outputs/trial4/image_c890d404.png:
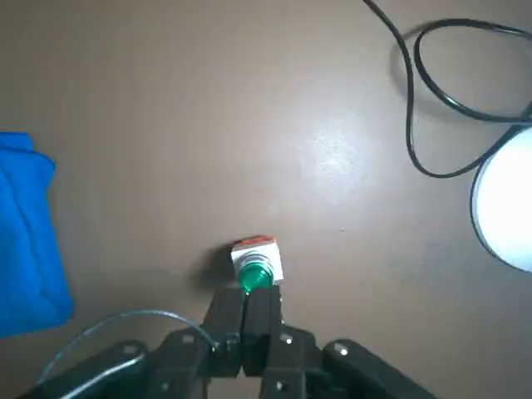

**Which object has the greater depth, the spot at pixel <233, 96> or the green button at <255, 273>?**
the spot at pixel <233, 96>

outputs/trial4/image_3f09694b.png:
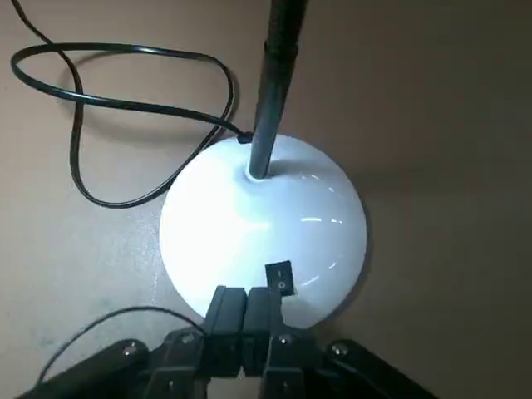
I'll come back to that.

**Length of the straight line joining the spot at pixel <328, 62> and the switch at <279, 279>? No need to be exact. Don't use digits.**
nineteen centimetres

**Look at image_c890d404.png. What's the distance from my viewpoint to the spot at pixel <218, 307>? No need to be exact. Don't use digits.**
twelve centimetres

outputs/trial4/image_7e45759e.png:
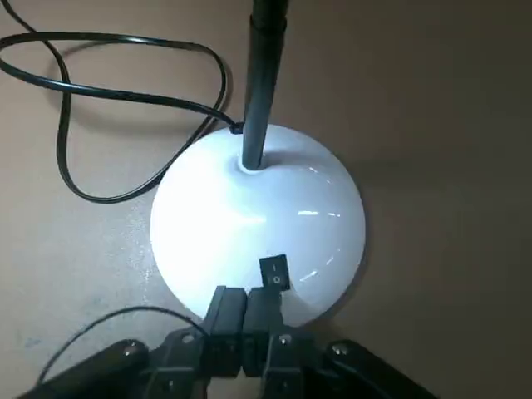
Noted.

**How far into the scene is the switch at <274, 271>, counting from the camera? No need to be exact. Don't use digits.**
eighteen centimetres

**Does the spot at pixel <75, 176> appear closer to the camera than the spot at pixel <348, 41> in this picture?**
yes

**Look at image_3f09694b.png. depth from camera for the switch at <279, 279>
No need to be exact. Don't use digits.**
eighteen centimetres

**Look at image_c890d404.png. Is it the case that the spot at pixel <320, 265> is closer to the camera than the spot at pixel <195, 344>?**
no

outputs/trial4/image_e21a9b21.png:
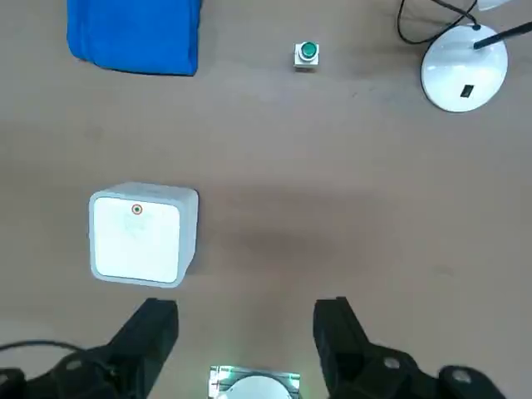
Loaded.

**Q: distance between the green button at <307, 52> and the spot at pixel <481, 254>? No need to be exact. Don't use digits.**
fifty-one centimetres

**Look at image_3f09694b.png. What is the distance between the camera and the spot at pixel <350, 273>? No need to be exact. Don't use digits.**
twenty-one centimetres

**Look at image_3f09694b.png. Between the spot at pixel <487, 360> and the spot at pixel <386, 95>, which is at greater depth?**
the spot at pixel <386, 95>

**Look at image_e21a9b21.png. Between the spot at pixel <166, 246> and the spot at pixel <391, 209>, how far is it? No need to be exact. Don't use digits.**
forty-one centimetres

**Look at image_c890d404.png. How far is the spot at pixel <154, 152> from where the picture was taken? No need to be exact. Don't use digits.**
twenty-eight centimetres

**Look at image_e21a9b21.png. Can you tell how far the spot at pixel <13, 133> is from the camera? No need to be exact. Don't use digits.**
fifty-eight centimetres

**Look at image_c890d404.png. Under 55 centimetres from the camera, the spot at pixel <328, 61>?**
yes

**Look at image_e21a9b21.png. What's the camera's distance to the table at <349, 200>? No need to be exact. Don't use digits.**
sixty centimetres

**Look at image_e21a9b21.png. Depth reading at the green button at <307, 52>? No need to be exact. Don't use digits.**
forty-seven centimetres

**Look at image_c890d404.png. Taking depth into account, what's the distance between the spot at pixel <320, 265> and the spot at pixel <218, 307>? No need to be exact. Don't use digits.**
nineteen centimetres

